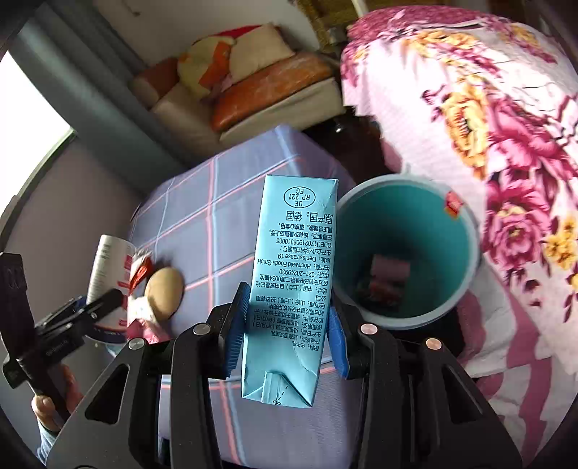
Question: For a two-finger grasp, how wide is the light blue milk carton @ (x=289, y=289)?
Answer: 0.040 metres

Question: From this vantage point, how far off is the teal bin @ (x=408, y=249)?
Answer: 0.442 metres

Question: depth from camera for the cup @ (x=108, y=274)
Answer: 0.164 metres

